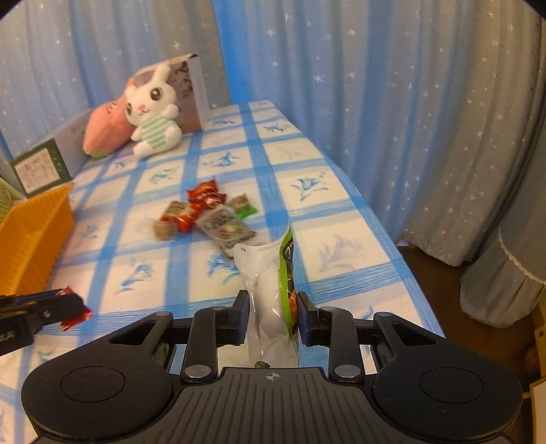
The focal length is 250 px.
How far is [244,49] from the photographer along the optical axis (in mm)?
600

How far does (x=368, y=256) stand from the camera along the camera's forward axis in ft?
0.842

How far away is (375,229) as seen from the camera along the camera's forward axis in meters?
0.283

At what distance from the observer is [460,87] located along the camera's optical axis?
0.578m

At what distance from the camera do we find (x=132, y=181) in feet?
1.375

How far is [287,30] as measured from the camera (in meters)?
0.519

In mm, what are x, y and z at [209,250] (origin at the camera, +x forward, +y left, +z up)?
(287, 73, -16)

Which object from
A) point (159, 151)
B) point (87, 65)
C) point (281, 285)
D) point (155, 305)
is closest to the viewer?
point (281, 285)

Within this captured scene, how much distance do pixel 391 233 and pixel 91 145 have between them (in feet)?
3.880

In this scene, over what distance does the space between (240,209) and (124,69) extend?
2.464ft

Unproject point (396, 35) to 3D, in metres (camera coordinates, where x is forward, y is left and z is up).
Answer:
(0.502, -0.363, 0.588)

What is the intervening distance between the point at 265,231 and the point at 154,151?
0.340 metres

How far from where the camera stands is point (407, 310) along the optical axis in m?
0.207

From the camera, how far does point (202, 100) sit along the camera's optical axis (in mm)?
556

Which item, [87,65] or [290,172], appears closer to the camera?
[290,172]

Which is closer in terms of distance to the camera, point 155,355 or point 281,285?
point 155,355

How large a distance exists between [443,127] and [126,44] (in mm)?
1120

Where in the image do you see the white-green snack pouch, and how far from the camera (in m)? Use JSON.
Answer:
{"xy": [270, 270], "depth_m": 0.149}
